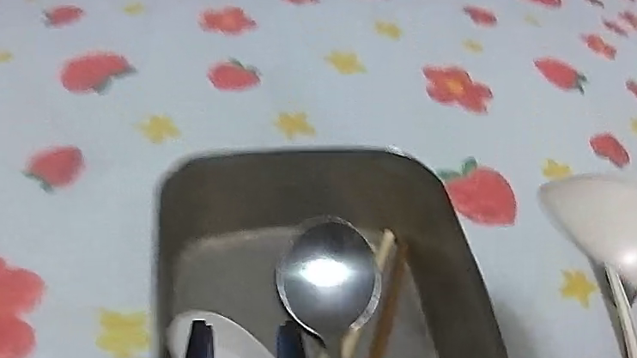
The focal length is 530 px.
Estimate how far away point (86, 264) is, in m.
0.25
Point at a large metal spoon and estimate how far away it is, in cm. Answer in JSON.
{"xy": [325, 275], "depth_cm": 21.5}
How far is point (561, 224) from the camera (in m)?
0.12
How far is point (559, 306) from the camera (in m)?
0.24
